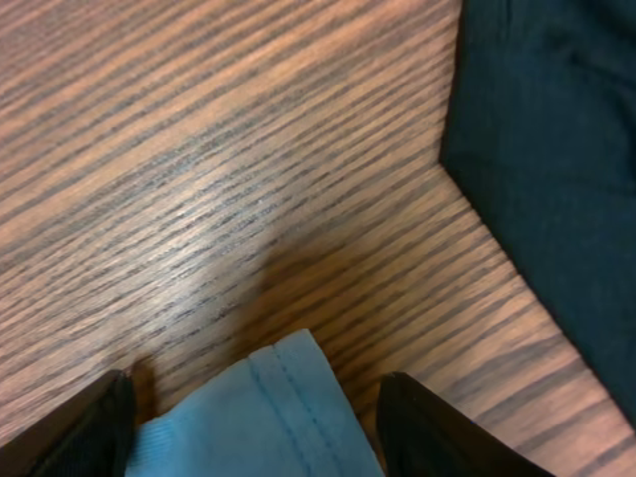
Operator: Find the left/right offset of the black garment at (563, 151) relative to the tips of the gripper. Roughly is fine.
Robot: Should be 75 millimeters right.
Operator: I need the approach-axis distance from the fingertips to the black garment at (563, 151). Roughly is fine.
Robot: About 31 millimeters, forward only.
Operator: Determine the lateral and vertical displacement of the end effector required to align it with the blue cloth at (265, 423) in the gripper's frame. Roughly is fine.
Robot: 3 millimeters right and 4 millimeters down should do it.
